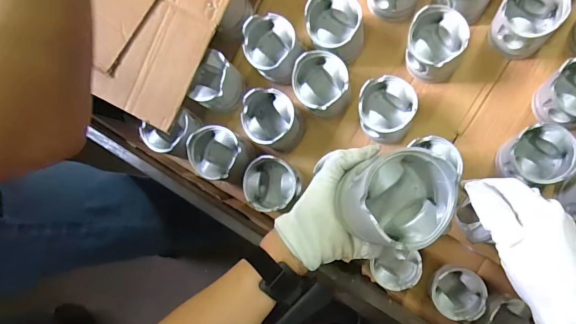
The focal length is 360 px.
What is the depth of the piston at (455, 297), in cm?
66.6
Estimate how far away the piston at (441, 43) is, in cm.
60.0
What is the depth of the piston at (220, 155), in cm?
64.6
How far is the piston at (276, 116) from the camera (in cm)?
63.7
